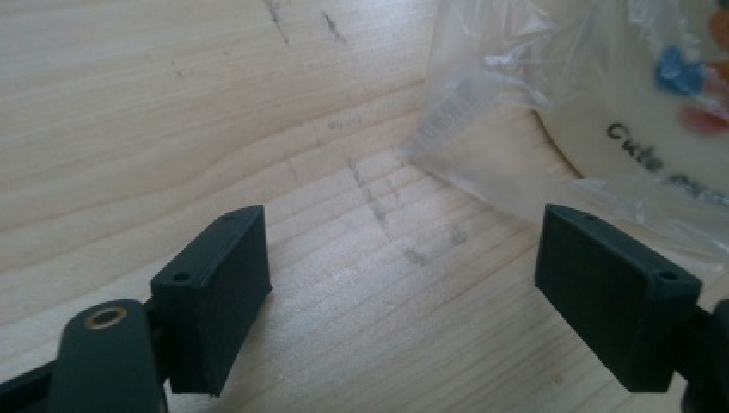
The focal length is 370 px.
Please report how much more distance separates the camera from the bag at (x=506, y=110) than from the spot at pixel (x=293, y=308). 38 mm
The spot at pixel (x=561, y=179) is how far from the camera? 138 mm
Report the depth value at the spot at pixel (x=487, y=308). 116 mm
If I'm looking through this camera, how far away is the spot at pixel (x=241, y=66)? 144 mm
